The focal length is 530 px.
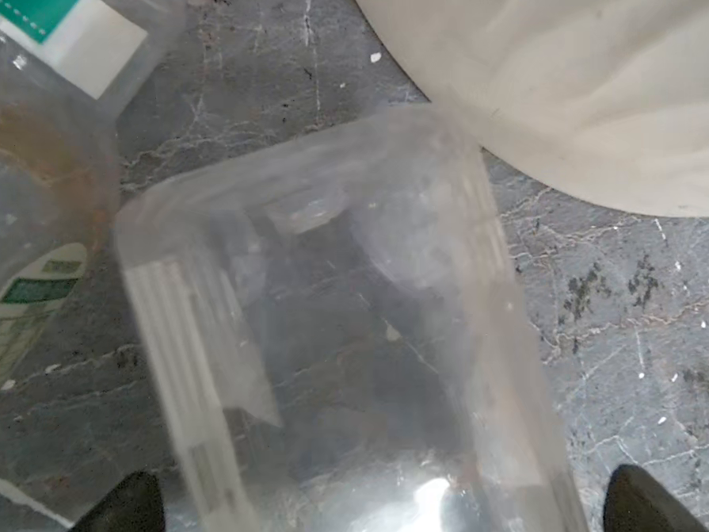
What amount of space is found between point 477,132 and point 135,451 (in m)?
0.11

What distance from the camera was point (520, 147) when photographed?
0.410 ft

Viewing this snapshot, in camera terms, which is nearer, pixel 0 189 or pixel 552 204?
pixel 0 189

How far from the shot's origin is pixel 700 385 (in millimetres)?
154

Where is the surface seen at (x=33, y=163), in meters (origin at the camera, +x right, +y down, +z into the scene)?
(-0.049, -0.015, 0.084)

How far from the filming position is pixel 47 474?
0.13 metres

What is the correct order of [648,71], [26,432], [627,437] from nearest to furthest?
1. [648,71]
2. [26,432]
3. [627,437]

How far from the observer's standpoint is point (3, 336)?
0.309ft

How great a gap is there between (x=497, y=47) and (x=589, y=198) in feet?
0.21

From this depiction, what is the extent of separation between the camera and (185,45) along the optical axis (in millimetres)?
132

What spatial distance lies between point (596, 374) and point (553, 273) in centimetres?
2.9

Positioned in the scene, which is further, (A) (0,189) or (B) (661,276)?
(B) (661,276)

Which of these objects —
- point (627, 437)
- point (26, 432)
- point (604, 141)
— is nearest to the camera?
point (604, 141)

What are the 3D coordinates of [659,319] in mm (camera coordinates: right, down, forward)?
(89, 14, 152)

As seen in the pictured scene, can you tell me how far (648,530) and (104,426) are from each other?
11.3cm

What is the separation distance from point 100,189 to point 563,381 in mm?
123

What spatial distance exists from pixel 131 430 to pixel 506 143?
0.11 meters

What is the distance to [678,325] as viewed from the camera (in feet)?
0.50

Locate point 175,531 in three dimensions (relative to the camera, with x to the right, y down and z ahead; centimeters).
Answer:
(-4.1, 5.7, 13.4)

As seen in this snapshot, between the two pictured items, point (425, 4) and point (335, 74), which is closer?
point (425, 4)

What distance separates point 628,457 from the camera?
0.15 metres

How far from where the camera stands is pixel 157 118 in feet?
0.43

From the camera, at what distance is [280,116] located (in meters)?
0.14
